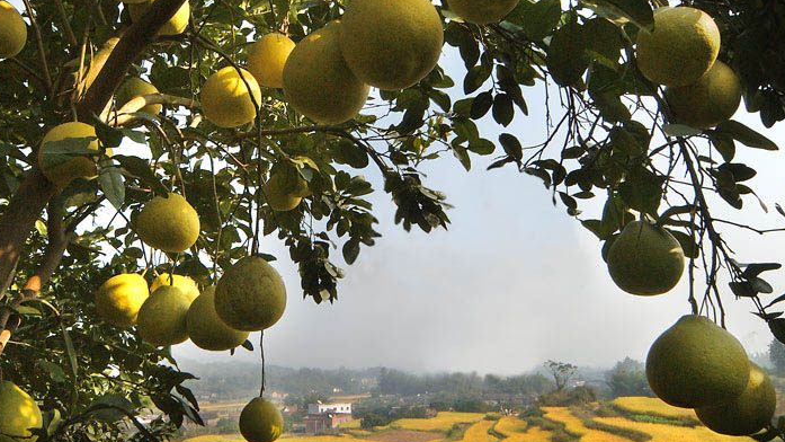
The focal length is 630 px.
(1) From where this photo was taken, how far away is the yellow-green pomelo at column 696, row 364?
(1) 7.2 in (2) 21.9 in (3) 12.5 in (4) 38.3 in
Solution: 4
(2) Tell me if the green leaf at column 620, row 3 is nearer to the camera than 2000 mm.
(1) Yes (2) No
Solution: 1
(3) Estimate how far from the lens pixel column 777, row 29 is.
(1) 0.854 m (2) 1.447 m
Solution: 1
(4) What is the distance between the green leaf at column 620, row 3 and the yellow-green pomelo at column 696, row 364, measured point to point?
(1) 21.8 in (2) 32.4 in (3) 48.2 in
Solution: 1
